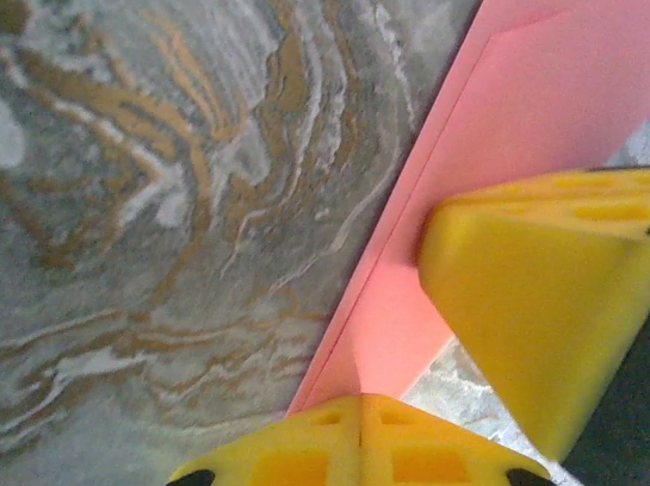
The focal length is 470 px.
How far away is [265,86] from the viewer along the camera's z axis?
6.1cm

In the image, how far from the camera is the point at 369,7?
6.5cm

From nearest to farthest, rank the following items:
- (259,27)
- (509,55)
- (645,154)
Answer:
(259,27) < (509,55) < (645,154)

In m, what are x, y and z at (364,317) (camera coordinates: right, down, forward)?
(0.007, 0.014, 0.085)

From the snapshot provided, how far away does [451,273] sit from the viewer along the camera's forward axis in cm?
7.8

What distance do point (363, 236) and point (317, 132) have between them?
0.067 feet

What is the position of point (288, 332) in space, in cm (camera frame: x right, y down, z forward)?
(-0.6, 1.5, 7.7)

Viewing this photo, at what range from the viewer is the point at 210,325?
0.068m

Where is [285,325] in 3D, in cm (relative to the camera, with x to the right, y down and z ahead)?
(-0.6, 1.3, 7.6)

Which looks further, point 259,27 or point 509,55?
point 509,55

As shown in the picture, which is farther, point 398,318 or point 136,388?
point 398,318

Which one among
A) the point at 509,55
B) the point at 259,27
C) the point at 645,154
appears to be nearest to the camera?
the point at 259,27

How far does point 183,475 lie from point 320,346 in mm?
30

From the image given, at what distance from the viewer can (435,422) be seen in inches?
2.95

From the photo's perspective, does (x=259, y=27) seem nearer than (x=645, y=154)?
Yes

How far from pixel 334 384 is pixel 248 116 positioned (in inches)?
2.00

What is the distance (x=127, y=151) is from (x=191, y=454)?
1.90 inches

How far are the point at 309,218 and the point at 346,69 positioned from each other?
2.2 centimetres

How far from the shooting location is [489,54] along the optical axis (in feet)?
0.266

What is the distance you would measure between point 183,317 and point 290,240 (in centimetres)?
1.9

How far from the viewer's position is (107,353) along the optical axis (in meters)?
0.061

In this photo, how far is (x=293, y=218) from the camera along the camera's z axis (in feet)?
0.231

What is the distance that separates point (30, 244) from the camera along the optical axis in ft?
0.171
